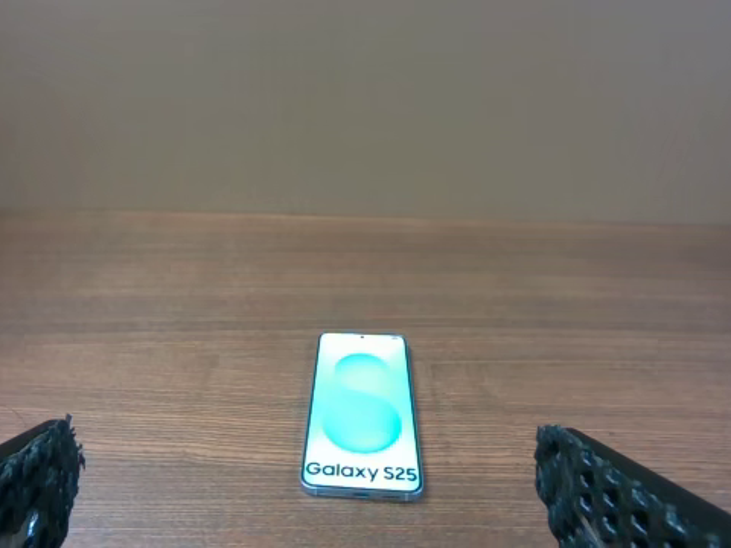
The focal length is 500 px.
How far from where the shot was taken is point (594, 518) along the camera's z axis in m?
0.085

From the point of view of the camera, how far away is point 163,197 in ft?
1.976

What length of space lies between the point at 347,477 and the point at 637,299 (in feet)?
1.160

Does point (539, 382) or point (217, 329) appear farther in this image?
point (217, 329)

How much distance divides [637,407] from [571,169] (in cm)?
33.7

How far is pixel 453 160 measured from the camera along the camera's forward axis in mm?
600

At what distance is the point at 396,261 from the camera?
533 millimetres

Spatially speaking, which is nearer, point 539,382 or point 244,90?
point 539,382

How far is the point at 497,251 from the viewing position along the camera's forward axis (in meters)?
0.564

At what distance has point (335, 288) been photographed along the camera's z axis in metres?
0.476

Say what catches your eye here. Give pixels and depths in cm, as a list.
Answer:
- plain matte beige wall (317, 105): 55.7 cm

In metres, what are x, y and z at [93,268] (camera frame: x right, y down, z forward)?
(-0.278, -0.005, 0.479)

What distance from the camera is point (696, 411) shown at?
0.363 meters

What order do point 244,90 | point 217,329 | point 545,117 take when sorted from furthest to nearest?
point 545,117
point 244,90
point 217,329

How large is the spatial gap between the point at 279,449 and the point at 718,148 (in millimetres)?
611

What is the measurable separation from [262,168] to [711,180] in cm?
54.1

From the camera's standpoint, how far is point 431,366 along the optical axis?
0.386 metres

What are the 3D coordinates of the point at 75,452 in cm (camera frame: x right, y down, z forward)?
(-5.7, 3.5, 9.1)
